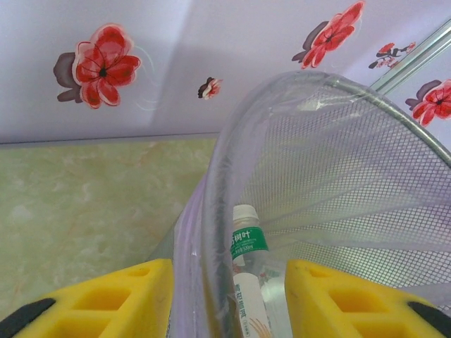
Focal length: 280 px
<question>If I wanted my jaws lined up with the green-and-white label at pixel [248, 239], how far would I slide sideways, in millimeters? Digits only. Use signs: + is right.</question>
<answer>+21</answer>
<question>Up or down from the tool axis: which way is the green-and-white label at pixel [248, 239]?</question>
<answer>down</answer>
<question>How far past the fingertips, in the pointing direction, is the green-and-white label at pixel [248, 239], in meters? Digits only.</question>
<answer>0.160</answer>
